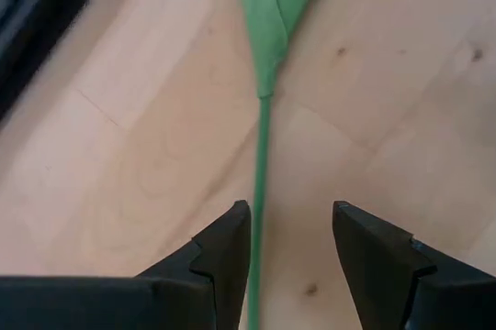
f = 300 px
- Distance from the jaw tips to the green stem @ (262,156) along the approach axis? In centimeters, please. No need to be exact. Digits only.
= 2
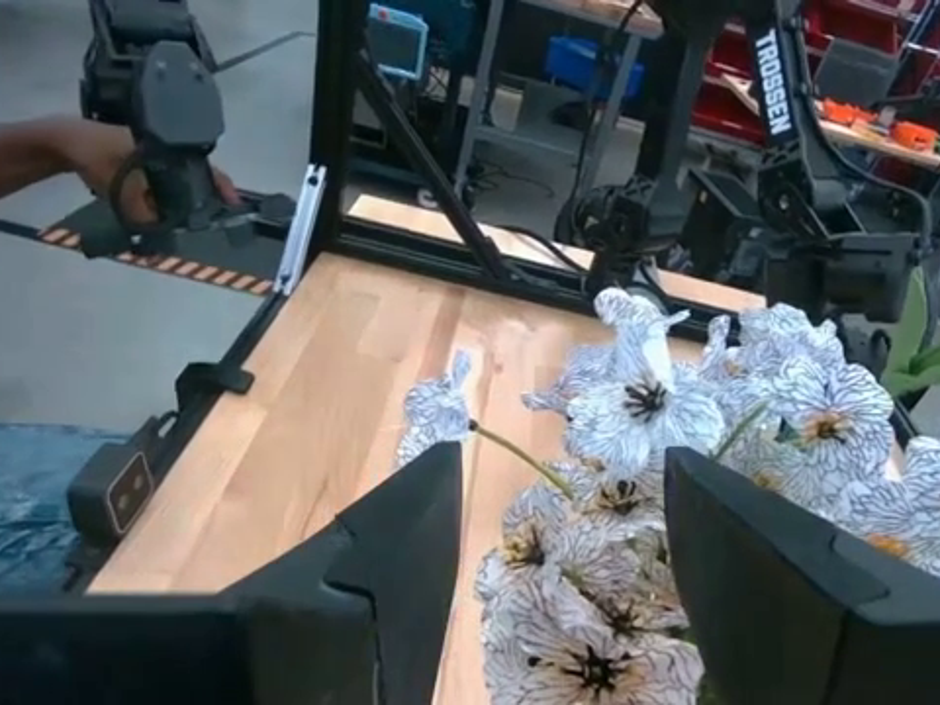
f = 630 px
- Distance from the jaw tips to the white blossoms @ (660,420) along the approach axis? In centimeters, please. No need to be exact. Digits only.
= 3
